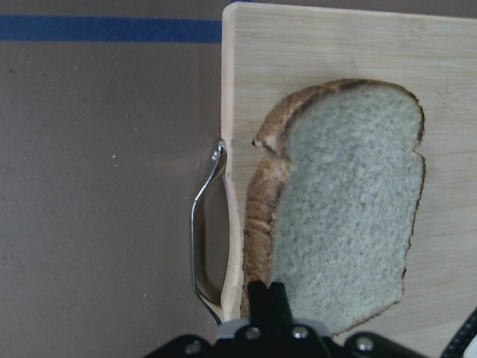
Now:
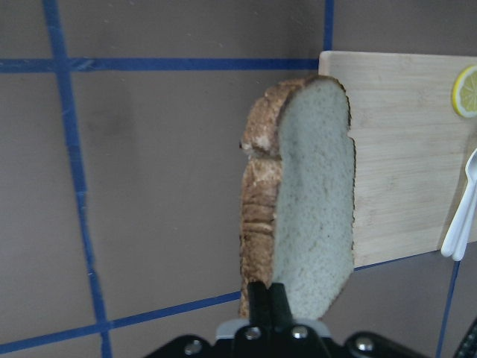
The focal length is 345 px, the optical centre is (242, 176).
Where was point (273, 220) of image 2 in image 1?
moved
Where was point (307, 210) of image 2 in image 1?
moved
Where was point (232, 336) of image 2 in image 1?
on the gripper
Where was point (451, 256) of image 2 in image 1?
out of view
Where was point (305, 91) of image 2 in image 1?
moved
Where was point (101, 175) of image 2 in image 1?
out of view
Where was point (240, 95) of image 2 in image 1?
[40, 93]
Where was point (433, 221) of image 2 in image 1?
[453, 310]
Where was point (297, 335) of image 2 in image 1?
on the gripper
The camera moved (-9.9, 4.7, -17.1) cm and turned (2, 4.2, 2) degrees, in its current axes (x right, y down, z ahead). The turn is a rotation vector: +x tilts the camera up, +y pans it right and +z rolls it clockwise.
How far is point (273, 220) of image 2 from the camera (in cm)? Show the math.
Match in image 1: it moved, so can't triangulate
Estimated depth ~ 20.9 cm
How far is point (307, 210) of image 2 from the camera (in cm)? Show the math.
Match in image 1: it moved, so can't triangulate
Estimated depth ~ 23.2 cm
